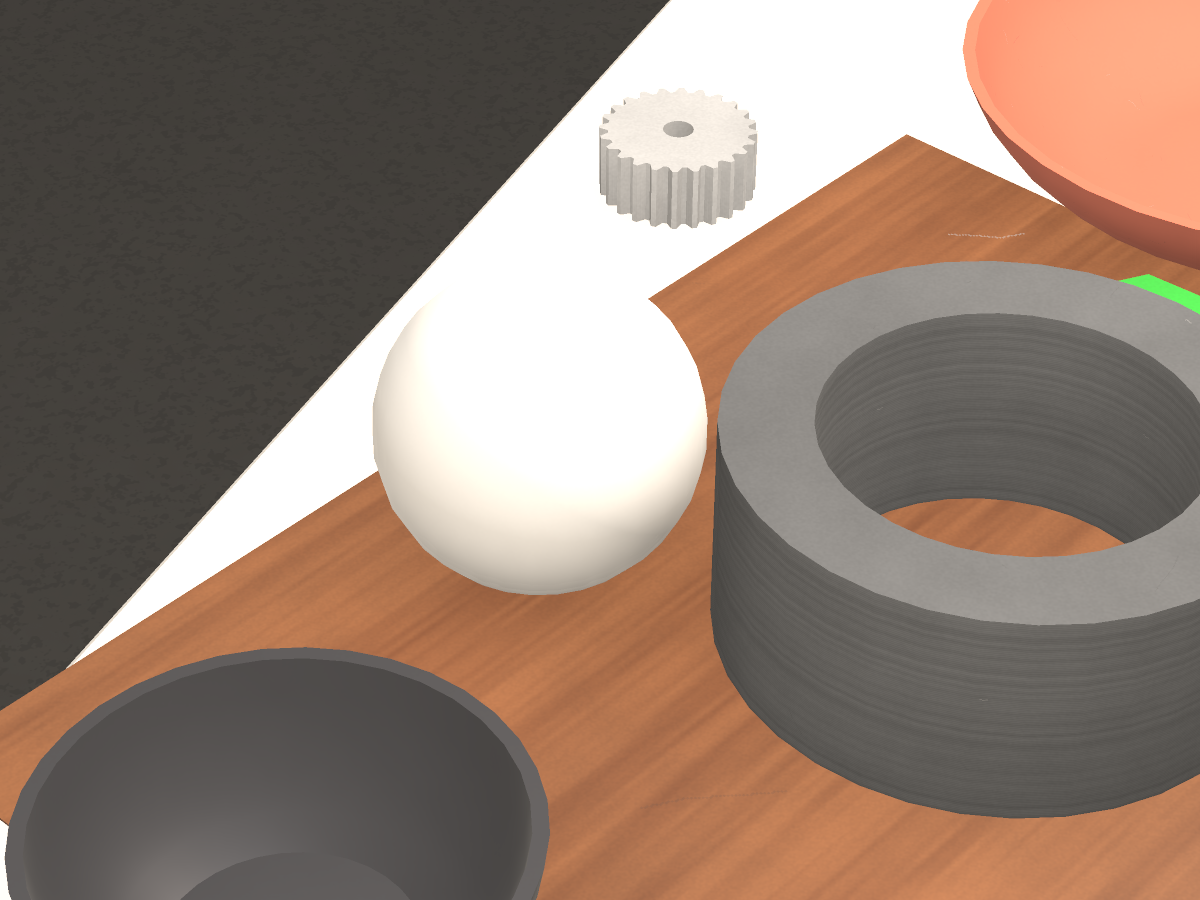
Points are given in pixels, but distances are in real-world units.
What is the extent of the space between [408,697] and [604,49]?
6.657ft

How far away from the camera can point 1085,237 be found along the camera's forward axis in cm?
69.7

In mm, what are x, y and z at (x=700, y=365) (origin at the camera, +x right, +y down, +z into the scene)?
(23, -19, 656)

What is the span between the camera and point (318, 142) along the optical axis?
2398 millimetres

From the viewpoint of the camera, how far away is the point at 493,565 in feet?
1.86

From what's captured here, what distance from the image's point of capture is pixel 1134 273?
686 mm

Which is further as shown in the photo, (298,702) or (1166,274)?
(1166,274)

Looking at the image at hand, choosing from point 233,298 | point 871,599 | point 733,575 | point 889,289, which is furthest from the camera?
point 233,298

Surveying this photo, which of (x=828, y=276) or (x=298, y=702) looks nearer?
(x=298, y=702)

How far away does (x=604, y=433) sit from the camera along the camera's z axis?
0.55 meters

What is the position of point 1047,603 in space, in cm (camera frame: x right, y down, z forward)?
(7.9, 2.7, 52.0)

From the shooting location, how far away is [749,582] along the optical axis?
0.55 m

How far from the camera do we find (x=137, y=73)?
97.72 inches

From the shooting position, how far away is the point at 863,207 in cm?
70.7

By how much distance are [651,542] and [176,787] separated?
10.6 cm

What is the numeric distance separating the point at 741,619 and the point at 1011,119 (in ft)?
0.64

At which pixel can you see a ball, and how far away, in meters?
[539, 426], 0.550 meters

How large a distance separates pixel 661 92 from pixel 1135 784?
244mm
